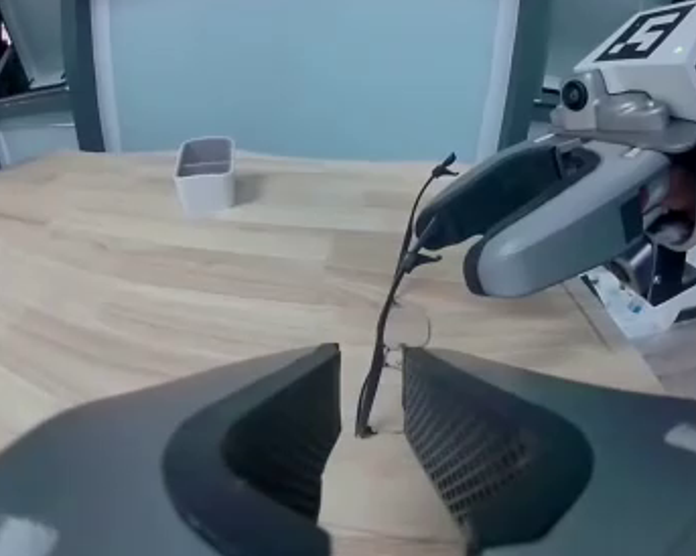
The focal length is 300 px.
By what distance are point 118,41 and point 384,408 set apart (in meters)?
1.55

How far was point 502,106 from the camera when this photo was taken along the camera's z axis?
2.978 feet

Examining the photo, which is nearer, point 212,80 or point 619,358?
point 619,358

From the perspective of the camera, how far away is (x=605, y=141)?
0.11m

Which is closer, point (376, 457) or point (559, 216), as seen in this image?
point (559, 216)

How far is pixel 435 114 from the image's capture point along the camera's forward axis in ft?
3.16

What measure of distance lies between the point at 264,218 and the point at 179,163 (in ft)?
0.59

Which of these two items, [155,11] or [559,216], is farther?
[155,11]

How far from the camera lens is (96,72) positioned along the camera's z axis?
0.91 m

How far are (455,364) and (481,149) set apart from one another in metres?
1.14

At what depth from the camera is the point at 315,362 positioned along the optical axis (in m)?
0.11

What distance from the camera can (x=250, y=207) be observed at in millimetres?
487

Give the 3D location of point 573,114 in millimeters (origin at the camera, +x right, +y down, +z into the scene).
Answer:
(130, -87, 132)

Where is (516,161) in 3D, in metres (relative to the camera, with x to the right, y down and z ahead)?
(0.099, -0.064, 0.154)

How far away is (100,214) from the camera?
1.479ft

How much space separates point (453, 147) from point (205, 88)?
3.248 feet

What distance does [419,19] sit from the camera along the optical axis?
76.0 cm

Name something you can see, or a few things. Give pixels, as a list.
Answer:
- glasses (376, 368)
- small grey container (201, 173)
